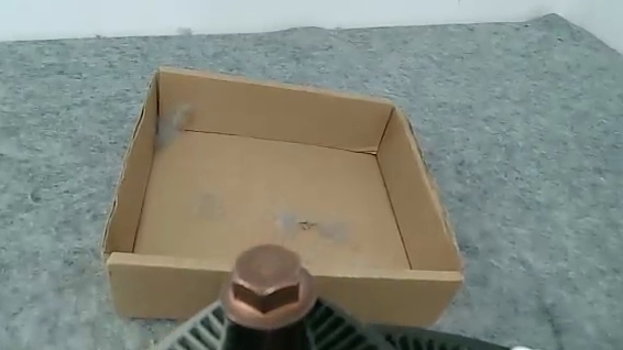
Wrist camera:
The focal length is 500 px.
Determine whether the copper hex-head bolt is wider than 50 mm. Format: JSON
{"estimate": false}

